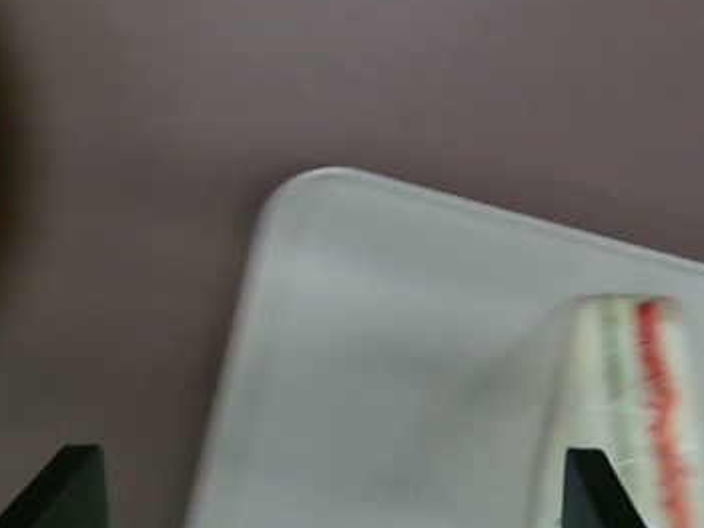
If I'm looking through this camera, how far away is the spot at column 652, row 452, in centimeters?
38.7 centimeters from the camera.
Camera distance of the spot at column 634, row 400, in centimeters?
Somewhere near 38.7 centimeters.
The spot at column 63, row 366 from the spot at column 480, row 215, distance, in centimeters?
21.9 centimeters
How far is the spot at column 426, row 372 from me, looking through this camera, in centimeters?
I'd say 39.3 centimeters.
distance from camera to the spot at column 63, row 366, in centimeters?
It's 39.9 centimeters away.
